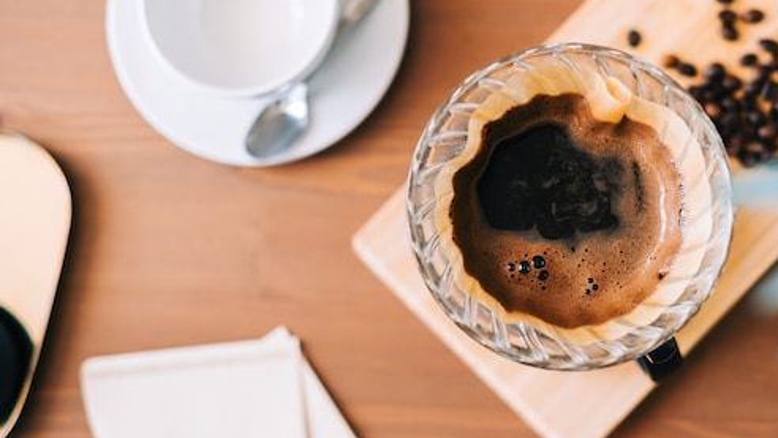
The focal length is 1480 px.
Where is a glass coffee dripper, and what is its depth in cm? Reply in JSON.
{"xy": [527, 332], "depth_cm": 59.6}
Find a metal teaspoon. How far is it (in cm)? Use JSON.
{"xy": [298, 92], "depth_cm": 65.5}
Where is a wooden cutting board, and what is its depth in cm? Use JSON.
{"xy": [690, 33], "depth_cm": 67.1}
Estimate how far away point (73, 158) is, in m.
0.683
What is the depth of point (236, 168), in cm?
68.1
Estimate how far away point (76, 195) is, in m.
0.681
